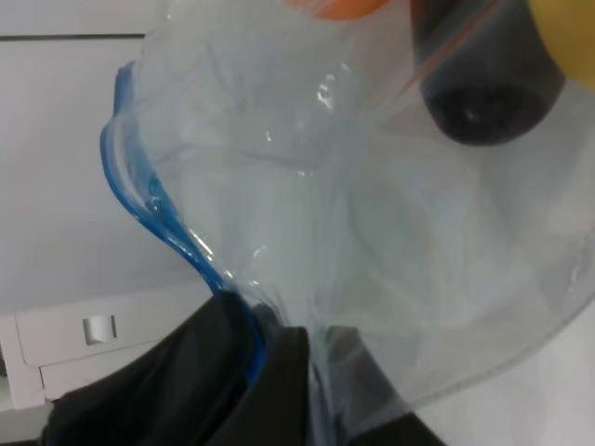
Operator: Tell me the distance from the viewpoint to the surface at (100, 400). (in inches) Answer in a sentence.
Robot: The z-distance from the camera to the surface at (100, 400) is 3.6 in.
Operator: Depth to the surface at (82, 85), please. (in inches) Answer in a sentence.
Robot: From where the picture was taken, the surface at (82, 85) is about 28.3 in away.
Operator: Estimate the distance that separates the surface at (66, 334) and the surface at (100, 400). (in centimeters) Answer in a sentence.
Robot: Taking depth into account, the surface at (66, 334) and the surface at (100, 400) are 142.3 cm apart.
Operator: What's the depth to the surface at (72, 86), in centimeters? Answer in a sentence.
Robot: From where the picture was taken, the surface at (72, 86) is about 71.9 cm away.
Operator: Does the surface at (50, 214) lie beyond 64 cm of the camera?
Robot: Yep.
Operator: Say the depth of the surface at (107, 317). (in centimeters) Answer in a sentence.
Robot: The estimated depth of the surface at (107, 317) from the camera is 138.0 cm.
